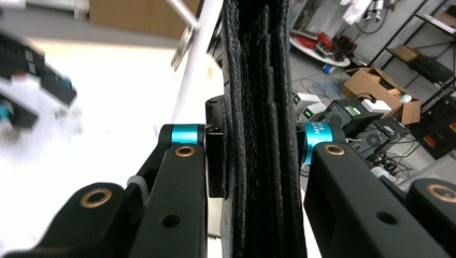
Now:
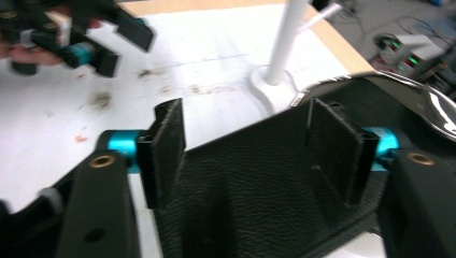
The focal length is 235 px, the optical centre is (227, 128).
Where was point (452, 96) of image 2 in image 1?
hidden
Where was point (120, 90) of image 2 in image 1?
[33, 126]
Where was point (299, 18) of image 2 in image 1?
[189, 89]
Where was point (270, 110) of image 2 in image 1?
hidden
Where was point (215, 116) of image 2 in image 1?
[122, 154]
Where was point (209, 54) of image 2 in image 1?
[125, 100]
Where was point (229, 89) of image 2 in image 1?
[138, 132]
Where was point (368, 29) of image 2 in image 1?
hidden
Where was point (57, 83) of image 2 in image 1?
out of view
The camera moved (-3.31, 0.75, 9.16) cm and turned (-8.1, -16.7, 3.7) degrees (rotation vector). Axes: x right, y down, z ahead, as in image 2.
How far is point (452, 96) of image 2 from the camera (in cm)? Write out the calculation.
Same point in image 1: hidden, so can't triangulate
Depth by eye ≈ 112.7 cm
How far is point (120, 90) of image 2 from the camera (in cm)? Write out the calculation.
Same point in image 1: (33, 126)
Lens distortion: small
With the camera's turn undone = (33, 126) rotated by (8.1, 16.7, -3.7) degrees = (126, 104)
Disparity in y = 104 − 90 = 14 px
Pixels from centre = 104 − 128 = -24 px
Depth = (focal length × move down − pixels from centre × move ahead) / disparity = (235 × 0.75 − (-24) × 9.16) / 14 = (176.25 − (-219.84)) / 14 = 396.09 / 14 = 28.3 cm
